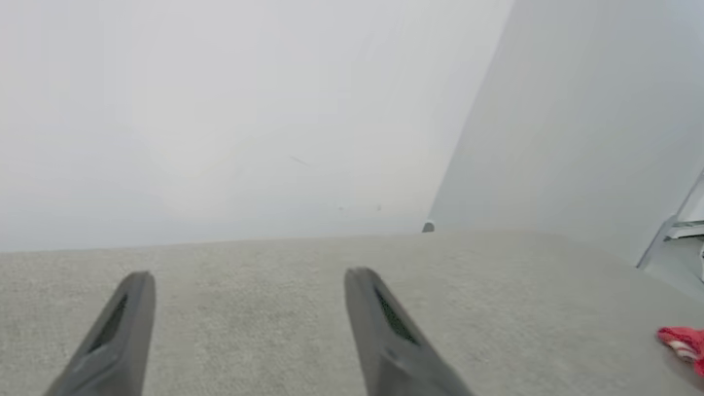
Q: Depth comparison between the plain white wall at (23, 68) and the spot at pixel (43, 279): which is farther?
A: plain white wall at (23, 68)
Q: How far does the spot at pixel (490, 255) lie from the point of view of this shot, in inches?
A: 18.1
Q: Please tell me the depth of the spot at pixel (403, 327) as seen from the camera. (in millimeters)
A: 88
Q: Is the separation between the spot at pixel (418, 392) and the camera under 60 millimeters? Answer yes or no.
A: no
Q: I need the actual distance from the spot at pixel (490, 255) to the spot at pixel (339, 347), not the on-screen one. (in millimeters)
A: 227
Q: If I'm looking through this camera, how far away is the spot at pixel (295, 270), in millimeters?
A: 339
